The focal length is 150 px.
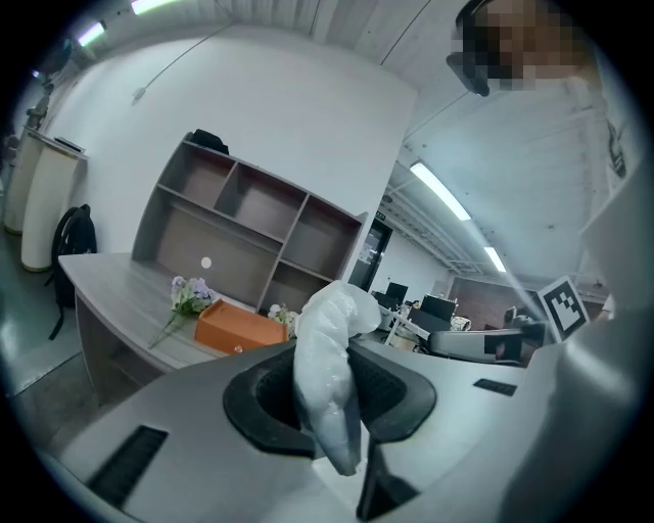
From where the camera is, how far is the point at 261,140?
584mm

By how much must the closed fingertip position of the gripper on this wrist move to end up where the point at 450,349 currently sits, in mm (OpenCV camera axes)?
(130, 44, 15)

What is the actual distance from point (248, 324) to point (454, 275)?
5629 mm

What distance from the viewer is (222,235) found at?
587 millimetres

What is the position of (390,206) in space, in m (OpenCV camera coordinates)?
(1.419, -1.156, 3.011)

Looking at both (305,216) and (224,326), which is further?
(305,216)

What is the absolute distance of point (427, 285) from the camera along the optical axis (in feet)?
12.58

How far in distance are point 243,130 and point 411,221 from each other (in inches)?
137.14

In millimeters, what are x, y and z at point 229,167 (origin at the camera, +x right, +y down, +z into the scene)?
(-401, -398, 526)

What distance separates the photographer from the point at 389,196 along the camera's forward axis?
224.9 cm

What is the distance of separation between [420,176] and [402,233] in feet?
7.54

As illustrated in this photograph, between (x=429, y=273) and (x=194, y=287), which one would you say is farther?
(x=429, y=273)

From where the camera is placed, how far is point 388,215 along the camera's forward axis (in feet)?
10.47

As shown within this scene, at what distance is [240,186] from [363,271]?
10.808 feet

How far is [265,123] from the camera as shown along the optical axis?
576mm

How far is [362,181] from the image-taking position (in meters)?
0.73

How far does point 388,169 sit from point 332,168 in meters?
0.35

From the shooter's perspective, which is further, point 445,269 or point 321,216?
point 445,269

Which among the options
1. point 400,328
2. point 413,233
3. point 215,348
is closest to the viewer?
point 215,348

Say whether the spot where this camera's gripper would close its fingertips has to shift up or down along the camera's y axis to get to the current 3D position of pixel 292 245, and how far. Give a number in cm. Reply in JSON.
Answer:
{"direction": "up", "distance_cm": 12.1}

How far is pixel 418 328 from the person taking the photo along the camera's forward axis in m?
1.95

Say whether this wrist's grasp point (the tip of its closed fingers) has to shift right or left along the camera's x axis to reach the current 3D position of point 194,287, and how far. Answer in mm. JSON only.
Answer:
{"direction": "left", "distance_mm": 410}

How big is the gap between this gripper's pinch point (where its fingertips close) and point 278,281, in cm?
59.5

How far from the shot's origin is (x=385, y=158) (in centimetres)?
75.8

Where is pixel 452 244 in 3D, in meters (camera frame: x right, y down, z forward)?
(2.826, -0.360, 2.794)

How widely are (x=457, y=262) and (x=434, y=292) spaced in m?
1.11

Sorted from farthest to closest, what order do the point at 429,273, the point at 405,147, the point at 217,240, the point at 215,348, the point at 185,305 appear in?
the point at 429,273 > the point at 405,147 > the point at 217,240 > the point at 185,305 > the point at 215,348
